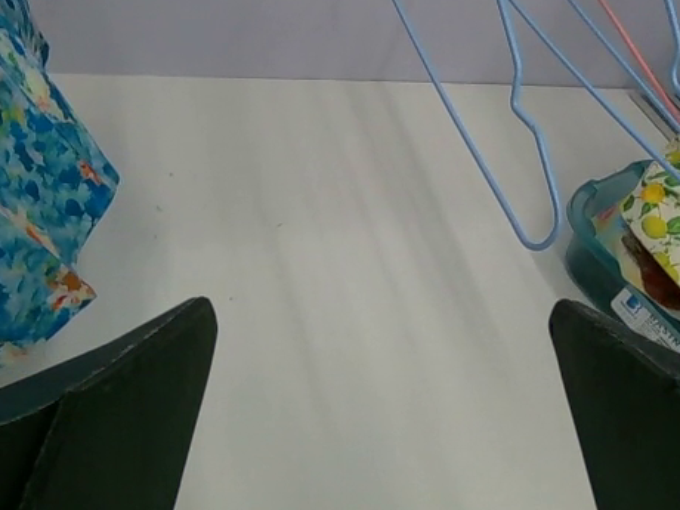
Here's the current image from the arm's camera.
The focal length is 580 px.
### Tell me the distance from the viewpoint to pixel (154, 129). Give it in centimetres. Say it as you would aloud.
Seventy-one centimetres

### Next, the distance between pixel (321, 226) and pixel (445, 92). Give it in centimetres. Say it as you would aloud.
Thirty-five centimetres

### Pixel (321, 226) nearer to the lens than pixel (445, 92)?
Yes

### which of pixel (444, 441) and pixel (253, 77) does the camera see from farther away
Pixel (253, 77)

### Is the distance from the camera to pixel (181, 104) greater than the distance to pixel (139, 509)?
Yes

